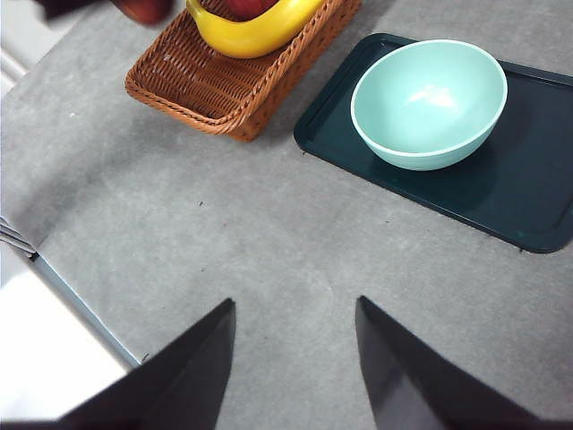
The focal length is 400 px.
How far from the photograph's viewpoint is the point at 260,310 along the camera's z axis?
0.352 m

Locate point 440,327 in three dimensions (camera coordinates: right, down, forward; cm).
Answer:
(10.9, 8.4, 30.1)

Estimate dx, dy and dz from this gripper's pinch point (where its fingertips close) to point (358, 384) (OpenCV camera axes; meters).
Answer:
(0.047, 0.097, 0.178)

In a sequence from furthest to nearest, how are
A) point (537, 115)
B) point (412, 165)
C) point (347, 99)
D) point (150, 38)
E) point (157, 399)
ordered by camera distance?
point (150, 38) > point (347, 99) > point (537, 115) > point (412, 165) > point (157, 399)

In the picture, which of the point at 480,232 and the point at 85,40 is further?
the point at 85,40

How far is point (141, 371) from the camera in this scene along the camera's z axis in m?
0.081

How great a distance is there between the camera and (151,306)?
391 millimetres

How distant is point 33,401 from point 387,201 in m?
0.385

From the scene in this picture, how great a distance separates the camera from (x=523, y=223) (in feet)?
1.022

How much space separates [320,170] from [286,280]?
117 mm

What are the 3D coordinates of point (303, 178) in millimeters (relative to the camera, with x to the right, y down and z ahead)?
(10, -35, 404)

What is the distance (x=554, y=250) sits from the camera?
0.296 m

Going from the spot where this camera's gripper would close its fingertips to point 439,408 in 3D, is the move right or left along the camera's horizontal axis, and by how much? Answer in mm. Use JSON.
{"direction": "right", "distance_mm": 24}

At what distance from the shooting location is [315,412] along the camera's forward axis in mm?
302

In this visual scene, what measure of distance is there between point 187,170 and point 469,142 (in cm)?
29.9

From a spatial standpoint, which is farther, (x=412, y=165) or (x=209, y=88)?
(x=209, y=88)

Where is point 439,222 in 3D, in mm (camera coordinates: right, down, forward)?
(122, 7, 338)

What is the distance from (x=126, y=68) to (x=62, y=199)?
21.8cm

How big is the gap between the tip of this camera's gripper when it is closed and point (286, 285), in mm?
235

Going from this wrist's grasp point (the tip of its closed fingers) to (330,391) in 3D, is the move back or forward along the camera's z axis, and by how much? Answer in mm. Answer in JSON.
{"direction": "forward", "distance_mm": 182}

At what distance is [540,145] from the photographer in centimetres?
33.7

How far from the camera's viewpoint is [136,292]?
0.404 metres

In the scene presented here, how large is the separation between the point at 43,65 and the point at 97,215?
1.238 ft

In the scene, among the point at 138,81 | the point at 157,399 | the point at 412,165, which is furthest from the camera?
the point at 138,81

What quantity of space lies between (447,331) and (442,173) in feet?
0.443

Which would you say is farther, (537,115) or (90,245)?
(90,245)

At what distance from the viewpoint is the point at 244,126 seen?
1.371ft
